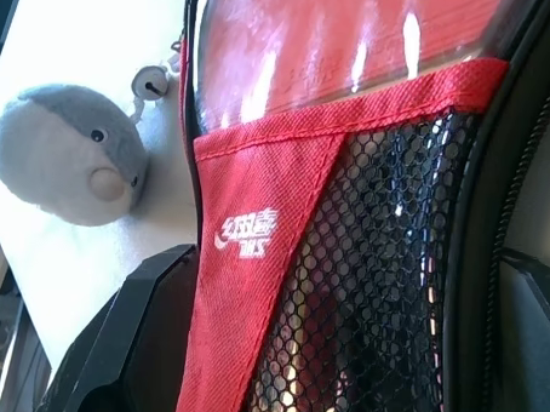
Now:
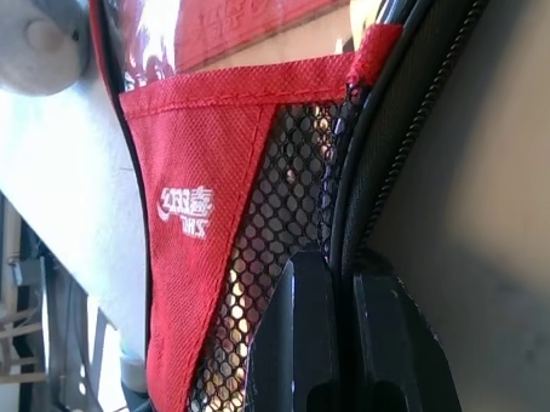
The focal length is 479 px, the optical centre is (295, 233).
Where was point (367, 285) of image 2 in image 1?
on the gripper
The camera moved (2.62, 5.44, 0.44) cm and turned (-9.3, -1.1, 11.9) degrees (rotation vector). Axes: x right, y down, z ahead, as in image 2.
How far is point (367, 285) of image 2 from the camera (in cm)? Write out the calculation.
In image 1: it moves with the camera, so can't triangulate
Estimated depth ~ 10.3 cm
